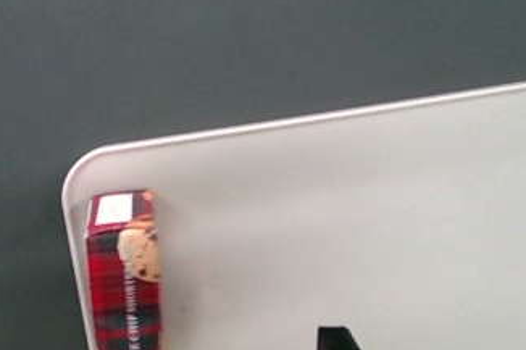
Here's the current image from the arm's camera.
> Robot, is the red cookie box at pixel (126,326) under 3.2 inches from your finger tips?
No
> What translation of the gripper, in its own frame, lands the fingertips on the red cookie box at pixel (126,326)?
0.6 inches to the left; 3.4 inches down; 6.8 inches forward
